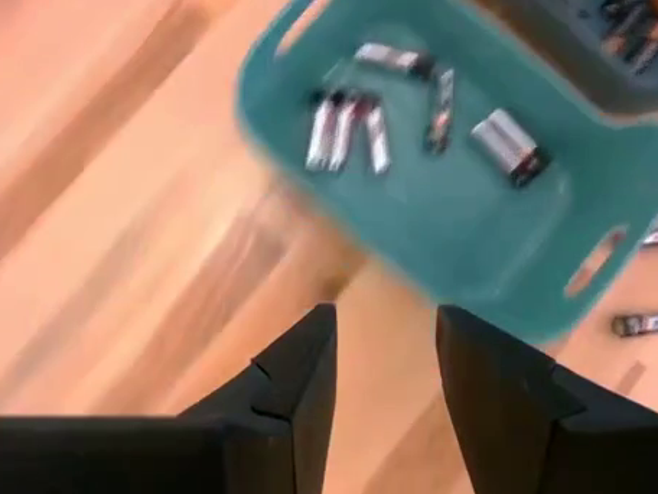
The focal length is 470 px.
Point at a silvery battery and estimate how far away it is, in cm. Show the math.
Position in the image: (442, 114)
Edges: (435, 152), (446, 69)
Apparent size = sqrt((446 - 435)^2 + (152 - 69)^2) = 84 px
Actual size ≈ 5.4 cm
Distance from the camera = focal length * actual size / apparent size = 470 * 5.4 / 84 = 30.2 cm
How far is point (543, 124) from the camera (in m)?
0.279
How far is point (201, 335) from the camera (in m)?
0.293
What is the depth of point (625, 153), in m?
0.248
